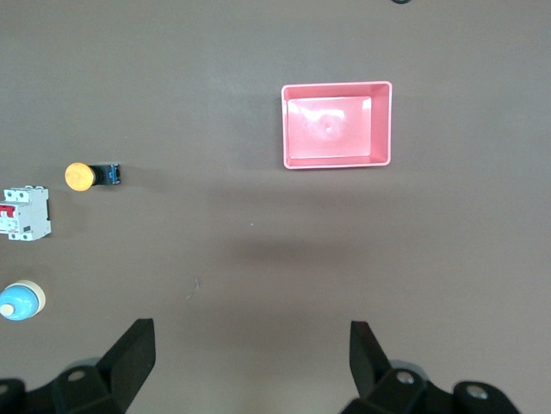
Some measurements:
Toward the yellow button located at (79, 175): must the pink box located at (380, 121) shift left or right in the frame? Answer: left
Is the gripper's fingertip position short of the pink box located at (380, 121) after moving 40 cm forward? Answer: no
